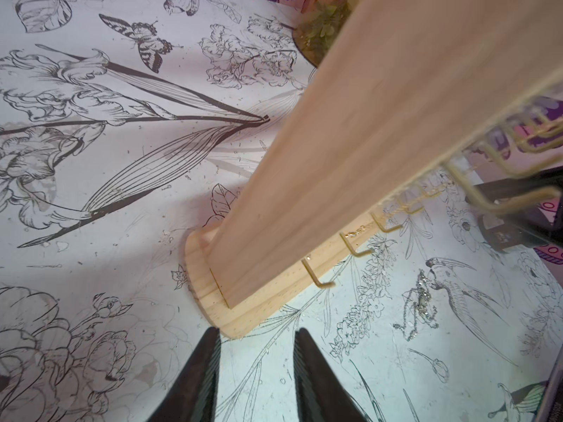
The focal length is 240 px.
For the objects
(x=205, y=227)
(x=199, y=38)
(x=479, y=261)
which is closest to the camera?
(x=205, y=227)

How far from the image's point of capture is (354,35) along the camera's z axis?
6.3cm

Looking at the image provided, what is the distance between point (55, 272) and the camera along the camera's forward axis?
15.1 cm

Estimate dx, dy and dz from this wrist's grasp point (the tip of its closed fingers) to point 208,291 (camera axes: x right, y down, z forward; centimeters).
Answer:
(-5.1, 1.2, 9.3)

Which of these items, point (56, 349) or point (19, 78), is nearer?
point (56, 349)

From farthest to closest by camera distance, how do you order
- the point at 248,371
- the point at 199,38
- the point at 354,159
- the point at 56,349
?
the point at 199,38, the point at 248,371, the point at 56,349, the point at 354,159

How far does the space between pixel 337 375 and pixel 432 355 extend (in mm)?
130

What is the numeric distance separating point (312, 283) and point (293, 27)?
45.8cm

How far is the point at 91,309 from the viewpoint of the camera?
0.15 meters

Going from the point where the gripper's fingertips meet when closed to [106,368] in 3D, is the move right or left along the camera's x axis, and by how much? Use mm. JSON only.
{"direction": "left", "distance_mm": 105}

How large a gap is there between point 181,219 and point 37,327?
0.11 m

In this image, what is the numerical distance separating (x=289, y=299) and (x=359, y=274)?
0.10m

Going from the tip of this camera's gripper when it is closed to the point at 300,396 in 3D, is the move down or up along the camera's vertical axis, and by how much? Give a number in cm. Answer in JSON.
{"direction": "down", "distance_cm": 1.7}

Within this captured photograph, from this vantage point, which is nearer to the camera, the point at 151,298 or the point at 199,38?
the point at 151,298

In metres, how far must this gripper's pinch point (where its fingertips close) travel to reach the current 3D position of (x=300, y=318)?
0.14

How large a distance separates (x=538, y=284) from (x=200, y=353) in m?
0.60

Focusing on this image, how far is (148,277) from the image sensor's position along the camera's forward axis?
0.579 ft

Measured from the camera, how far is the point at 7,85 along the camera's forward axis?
7.16 inches

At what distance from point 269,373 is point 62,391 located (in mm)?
136

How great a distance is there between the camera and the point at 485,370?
0.30 meters

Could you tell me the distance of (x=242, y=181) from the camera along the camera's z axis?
0.26 m

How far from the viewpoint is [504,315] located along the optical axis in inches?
14.48

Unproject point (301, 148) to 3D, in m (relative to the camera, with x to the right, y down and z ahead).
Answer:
(0.007, -0.021, 0.086)

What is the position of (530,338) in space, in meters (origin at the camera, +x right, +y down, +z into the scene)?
(0.347, 0.167, 0.372)

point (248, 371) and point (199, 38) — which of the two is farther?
point (199, 38)

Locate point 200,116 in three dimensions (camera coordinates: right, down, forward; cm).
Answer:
(-9.5, -10.3, 26.5)

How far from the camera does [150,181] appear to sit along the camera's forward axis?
207 mm
